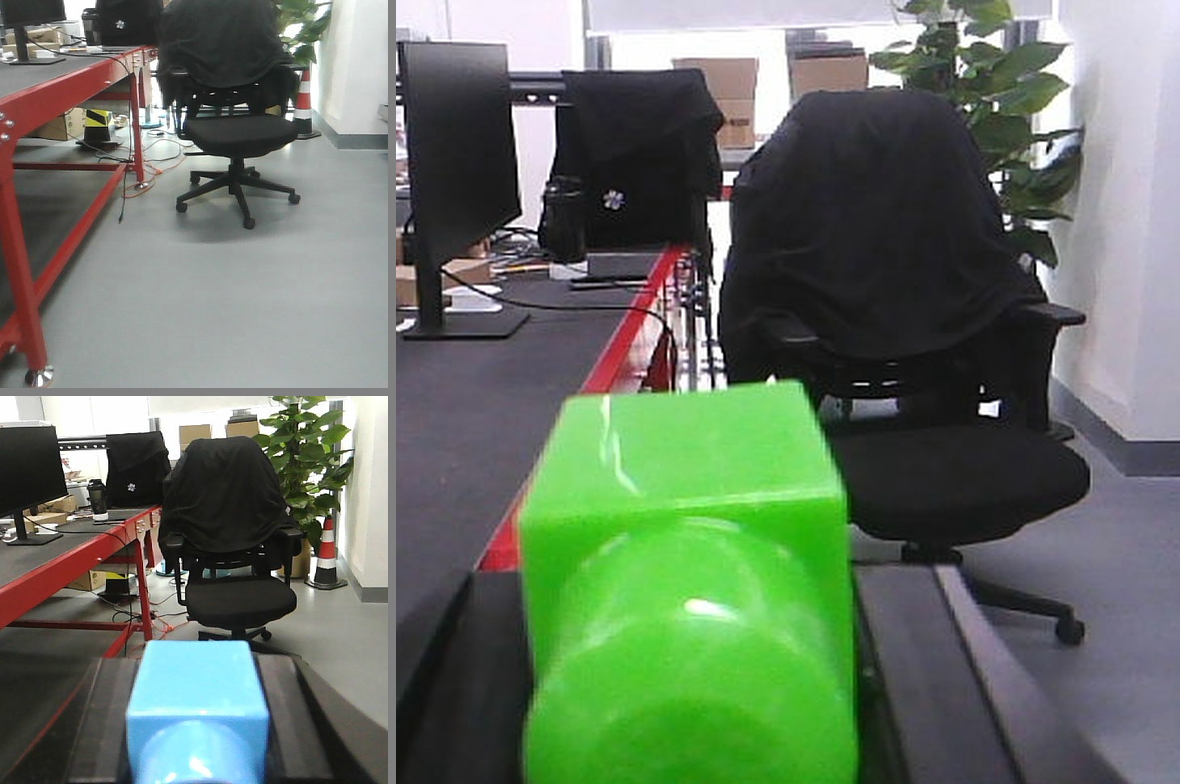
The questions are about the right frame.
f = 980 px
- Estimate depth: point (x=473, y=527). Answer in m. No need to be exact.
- roughly 0.8 m
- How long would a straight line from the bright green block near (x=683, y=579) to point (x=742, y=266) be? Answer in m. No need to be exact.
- roughly 2.0 m
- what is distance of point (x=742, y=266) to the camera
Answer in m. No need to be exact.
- roughly 2.0 m
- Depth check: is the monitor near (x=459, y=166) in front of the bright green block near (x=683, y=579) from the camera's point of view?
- no
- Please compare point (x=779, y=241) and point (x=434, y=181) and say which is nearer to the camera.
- point (x=434, y=181)
